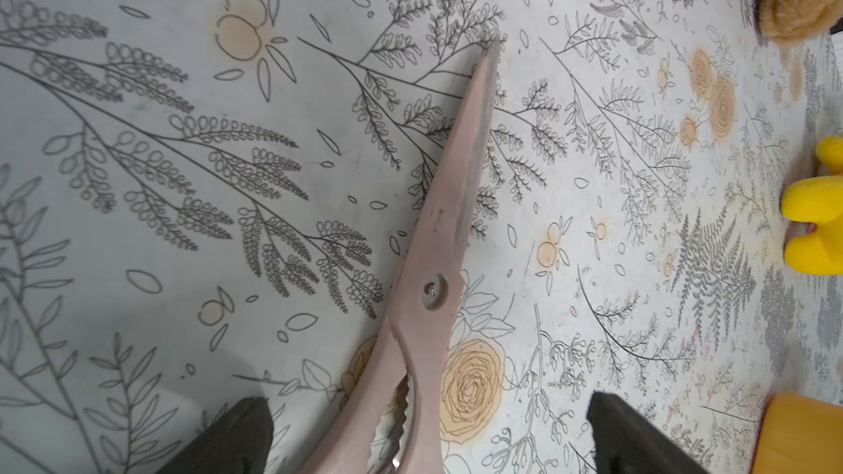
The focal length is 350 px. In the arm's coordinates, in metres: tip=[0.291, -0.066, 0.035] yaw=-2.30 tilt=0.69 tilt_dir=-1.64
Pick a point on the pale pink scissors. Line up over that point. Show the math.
Pale pink scissors: at (424, 298)
Spot straight below the gripper: (389, 378)
Gap right in the picture ≈ 0.013 m
Gap up in the picture ≈ 0.023 m
Picture right, in the arm's axes = (cos(yaw), sin(yaw)) = (cos(-2.30), sin(-2.30)) = (-0.666, -0.746)
Picture up, in the arm's axes = (-sin(yaw), cos(yaw)) = (0.746, -0.666)
Move = gap right · picture right + gap up · picture up = 0.013 · (-0.666, -0.746) + 0.023 · (0.746, -0.666) = (0.008, -0.025) m
Target = tip + move = (0.291, -0.066) + (0.008, -0.025) = (0.299, -0.091) m
Distance to move = √(0.008² + (-0.025)²) = 0.026 m
Lined up before moving (within 0.02 m)? 0.026 ≥ 0.02, so no
